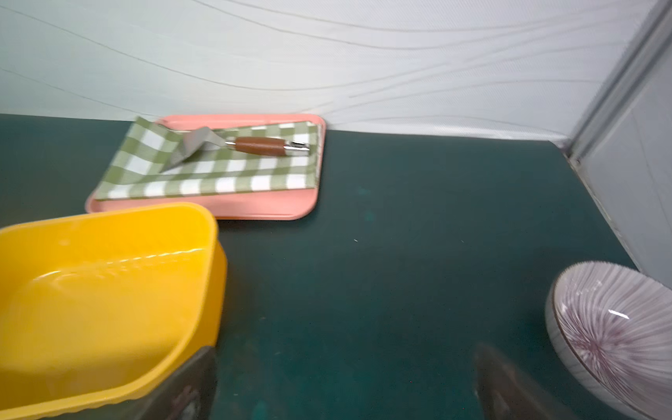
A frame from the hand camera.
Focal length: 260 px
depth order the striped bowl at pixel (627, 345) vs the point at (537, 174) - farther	The point at (537, 174)
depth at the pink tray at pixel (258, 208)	361 millimetres
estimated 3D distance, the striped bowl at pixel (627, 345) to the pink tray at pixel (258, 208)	405 millimetres
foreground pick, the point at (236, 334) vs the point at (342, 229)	The point at (236, 334)
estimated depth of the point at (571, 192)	380 millimetres
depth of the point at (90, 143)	474 millimetres
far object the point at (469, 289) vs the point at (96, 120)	The point at (96, 120)
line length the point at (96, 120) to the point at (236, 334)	535 millimetres
